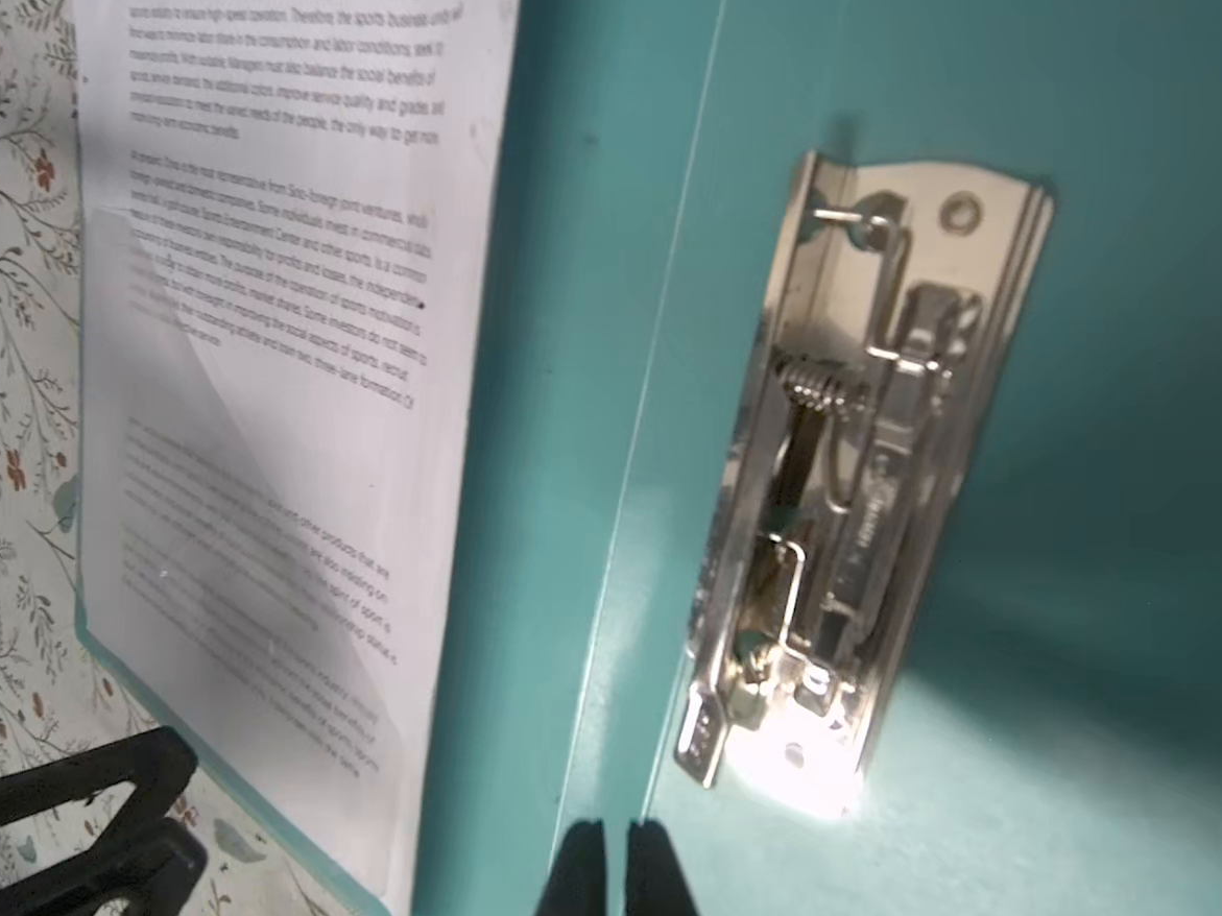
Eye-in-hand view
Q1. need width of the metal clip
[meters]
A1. 0.035

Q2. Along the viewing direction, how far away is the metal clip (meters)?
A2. 0.107

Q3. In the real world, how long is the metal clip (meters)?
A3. 0.101

